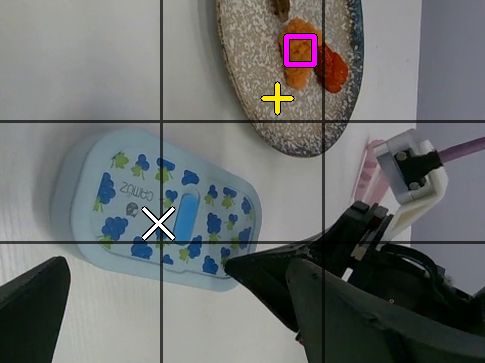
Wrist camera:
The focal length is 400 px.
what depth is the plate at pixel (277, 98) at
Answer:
~17.2 inches
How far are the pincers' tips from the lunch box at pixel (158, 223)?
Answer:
~5.8 inches
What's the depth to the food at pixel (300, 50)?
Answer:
~16.2 inches
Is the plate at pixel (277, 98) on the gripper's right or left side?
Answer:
Right
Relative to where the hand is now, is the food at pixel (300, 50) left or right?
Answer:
Right
